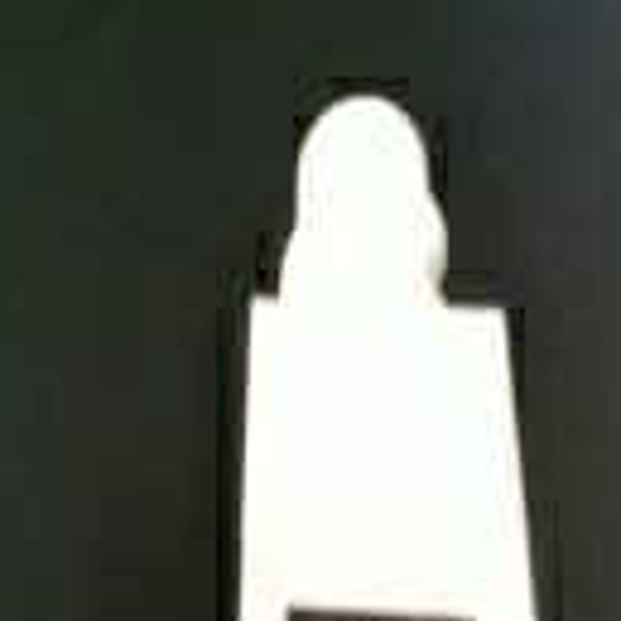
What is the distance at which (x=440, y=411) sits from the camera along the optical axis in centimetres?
8.7

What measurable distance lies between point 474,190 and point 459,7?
0.03 meters

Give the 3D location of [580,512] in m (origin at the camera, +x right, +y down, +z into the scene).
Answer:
(0.042, 0.018, 0.118)

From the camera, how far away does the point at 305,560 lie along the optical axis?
80 mm

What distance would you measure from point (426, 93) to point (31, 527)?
3.37 inches

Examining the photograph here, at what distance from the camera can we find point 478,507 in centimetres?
8.3

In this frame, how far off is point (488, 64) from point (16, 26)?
0.10m

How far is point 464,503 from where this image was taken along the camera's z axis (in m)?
0.08

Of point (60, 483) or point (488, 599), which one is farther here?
point (60, 483)

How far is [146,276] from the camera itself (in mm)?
133

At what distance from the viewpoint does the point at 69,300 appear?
13.1 centimetres

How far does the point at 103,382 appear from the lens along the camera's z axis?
0.412 feet

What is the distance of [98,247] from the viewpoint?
5.35 inches

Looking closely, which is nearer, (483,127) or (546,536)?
(546,536)

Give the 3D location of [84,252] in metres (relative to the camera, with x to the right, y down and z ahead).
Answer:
(-0.040, -0.006, 0.135)

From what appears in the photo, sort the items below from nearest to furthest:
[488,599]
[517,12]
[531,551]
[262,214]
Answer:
1. [488,599]
2. [531,551]
3. [262,214]
4. [517,12]

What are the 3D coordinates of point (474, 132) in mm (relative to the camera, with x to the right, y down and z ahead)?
(31, -19, 147)

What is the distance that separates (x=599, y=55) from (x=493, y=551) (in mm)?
94

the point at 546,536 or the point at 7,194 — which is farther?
the point at 7,194

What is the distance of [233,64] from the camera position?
15.3 cm

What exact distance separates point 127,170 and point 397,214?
0.06m

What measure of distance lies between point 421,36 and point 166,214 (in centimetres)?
5.7

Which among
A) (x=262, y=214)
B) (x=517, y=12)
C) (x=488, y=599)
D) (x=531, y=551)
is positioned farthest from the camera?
(x=517, y=12)
